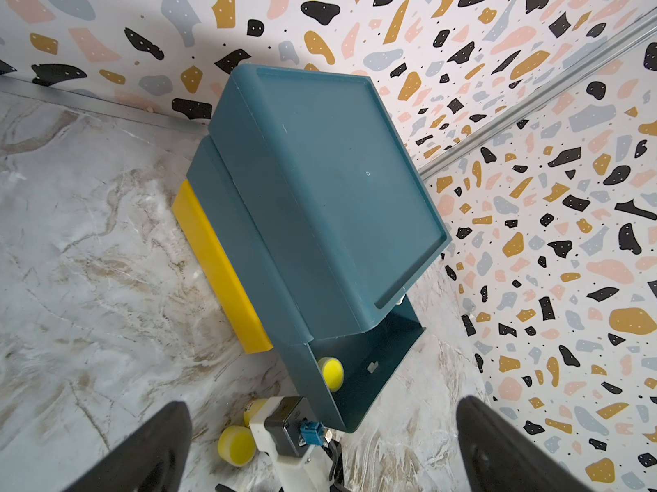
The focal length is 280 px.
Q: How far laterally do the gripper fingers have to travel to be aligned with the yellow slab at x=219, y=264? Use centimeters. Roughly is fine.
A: left 12 cm
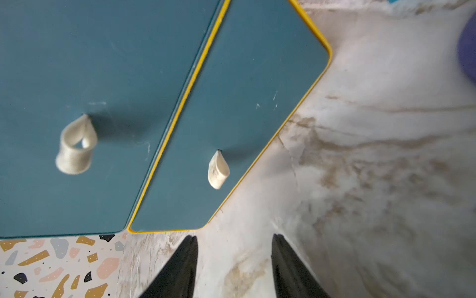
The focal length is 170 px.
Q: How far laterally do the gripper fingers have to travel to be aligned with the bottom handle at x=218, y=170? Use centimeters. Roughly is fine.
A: left 1 cm
